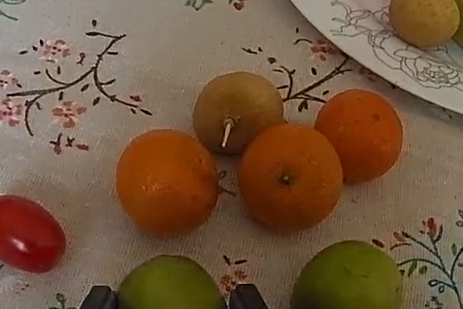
The real-world width of the orange fruit @ (166, 174) is close to 3.0 cm.
In camera coordinates, the brown fruit @ (238, 104) has a depth of 20.7 cm.
